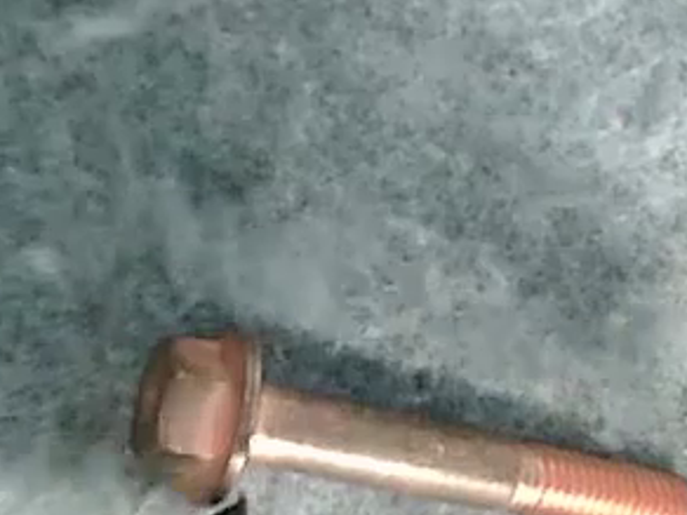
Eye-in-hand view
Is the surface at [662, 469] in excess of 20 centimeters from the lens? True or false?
false
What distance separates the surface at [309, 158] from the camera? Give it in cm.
Approximately 12.8 centimeters.
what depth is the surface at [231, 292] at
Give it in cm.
Looks like 12.7 centimeters.
